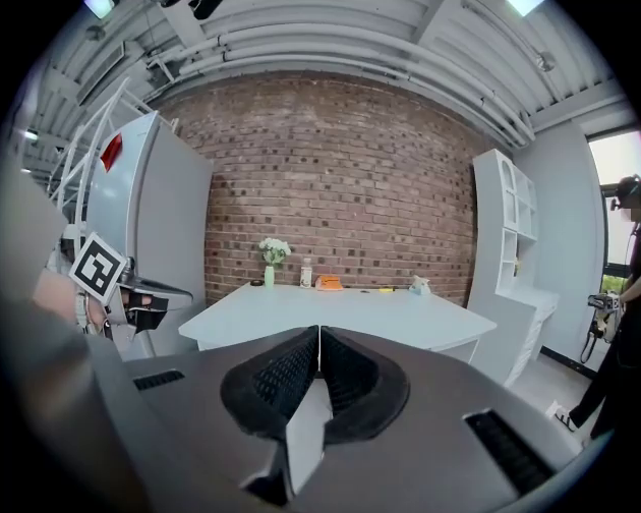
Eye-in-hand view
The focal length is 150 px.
Query: How far would I have to move to get from the surface at (443, 238) to the surface at (192, 210) in a straight line in millimetres? Spell it out.
Result: one thousand six hundred seventy-four millimetres
Query: Is the surface at (313, 295) nearer the camera than the surface at (357, 223) is?
Result: yes
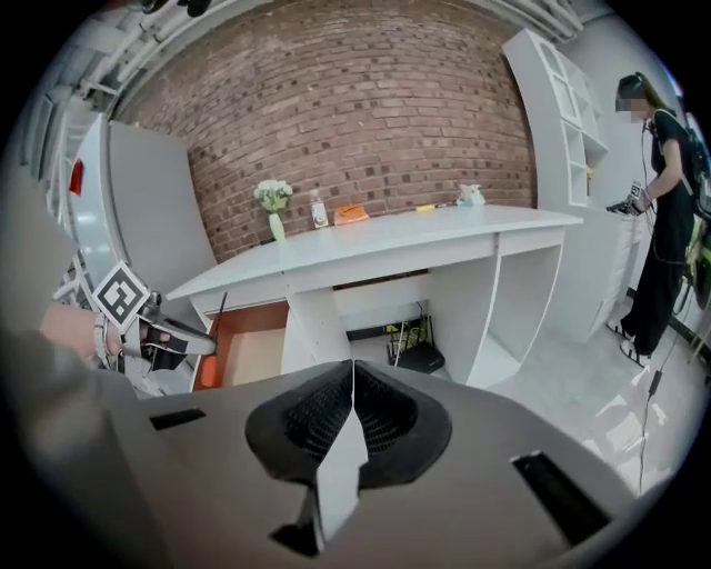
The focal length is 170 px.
Query: How far would I have to move to get from the surface at (400, 219) to the surface at (306, 191) in a straight line in millimetres? Spell it out.
Result: five hundred fifteen millimetres
Query: Is the surface at (481, 356) nearer the camera than the surface at (213, 276) is?
Result: no
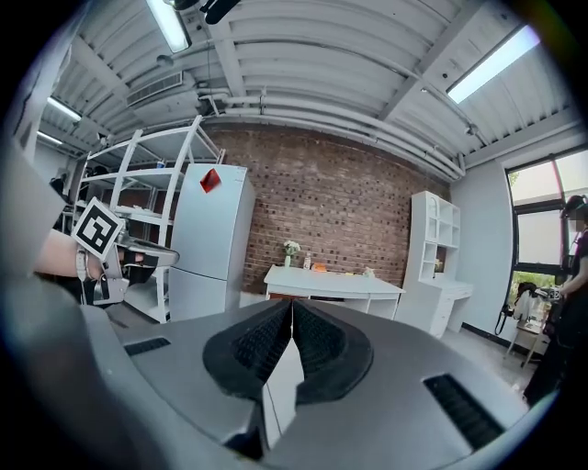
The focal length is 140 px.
Query: How far would I have to move to get from the surface at (254, 170) to the surface at (331, 143) in a straight line in millimetres? Spell it out.
Result: one thousand forty-three millimetres
